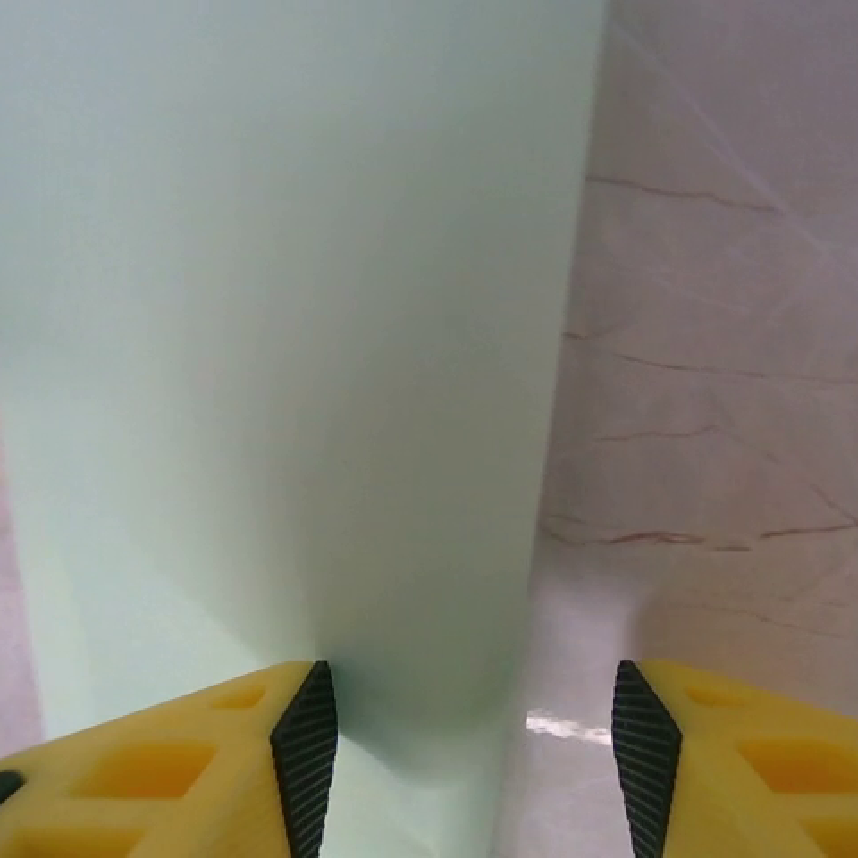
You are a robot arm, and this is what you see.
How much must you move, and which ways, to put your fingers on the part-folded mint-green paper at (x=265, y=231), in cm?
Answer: 2.5 left; 5.7 up; 1.9 forward
